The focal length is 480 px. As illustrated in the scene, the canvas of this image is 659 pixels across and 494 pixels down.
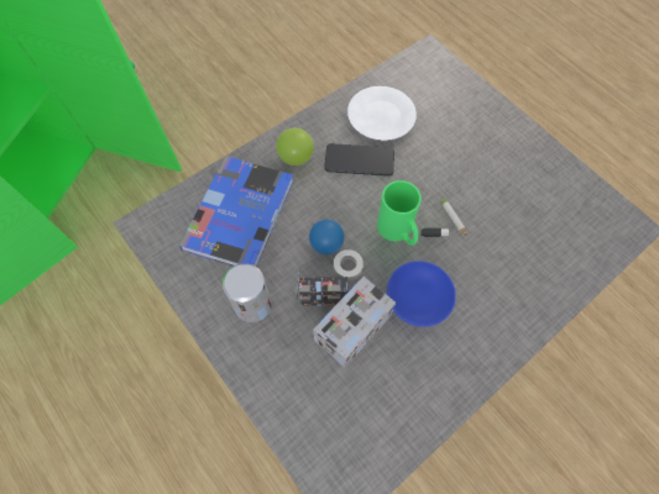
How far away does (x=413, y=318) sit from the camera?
34.29 inches

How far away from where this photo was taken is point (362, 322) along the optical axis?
2.617 ft

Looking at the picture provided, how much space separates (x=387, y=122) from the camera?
1.066 m

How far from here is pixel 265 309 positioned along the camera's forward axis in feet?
2.784

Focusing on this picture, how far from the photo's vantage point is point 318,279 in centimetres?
83.3

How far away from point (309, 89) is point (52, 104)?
923 millimetres

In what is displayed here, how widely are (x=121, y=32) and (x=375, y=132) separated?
1620 mm

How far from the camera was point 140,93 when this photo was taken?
1455 mm

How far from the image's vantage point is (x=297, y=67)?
2054 mm

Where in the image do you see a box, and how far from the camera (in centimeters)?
[322, 290], 82.4 centimeters

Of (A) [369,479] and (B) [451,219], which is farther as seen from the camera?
(B) [451,219]

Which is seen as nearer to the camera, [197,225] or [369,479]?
[369,479]

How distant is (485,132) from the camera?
3.479 ft

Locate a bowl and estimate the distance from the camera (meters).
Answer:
[422, 293], 0.896 meters

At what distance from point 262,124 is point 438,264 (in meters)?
1.222

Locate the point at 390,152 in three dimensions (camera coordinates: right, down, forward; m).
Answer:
(0.130, -0.202, 1.027)

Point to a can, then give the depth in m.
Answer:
(247, 292), 0.773 m

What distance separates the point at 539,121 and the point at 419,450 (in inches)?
62.72

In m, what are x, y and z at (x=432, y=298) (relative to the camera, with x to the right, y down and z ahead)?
(0.191, 0.095, 0.891)

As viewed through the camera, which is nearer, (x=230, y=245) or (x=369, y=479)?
(x=369, y=479)
